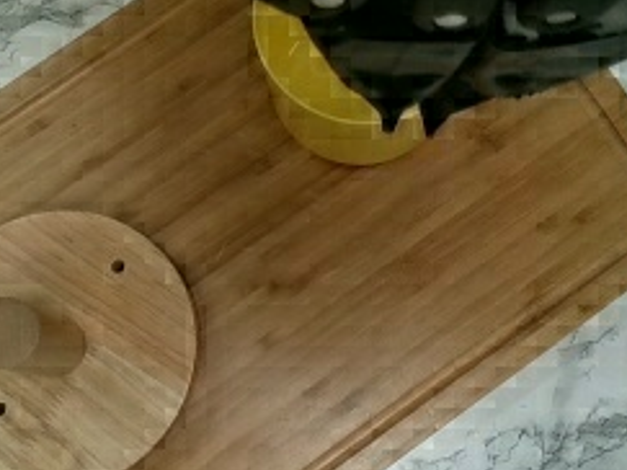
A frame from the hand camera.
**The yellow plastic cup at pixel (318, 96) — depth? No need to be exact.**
408 millimeters.

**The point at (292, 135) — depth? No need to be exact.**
438 millimeters.

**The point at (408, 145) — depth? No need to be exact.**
431 millimeters.

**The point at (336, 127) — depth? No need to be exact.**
385 millimeters.

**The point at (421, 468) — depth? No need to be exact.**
422 millimeters.

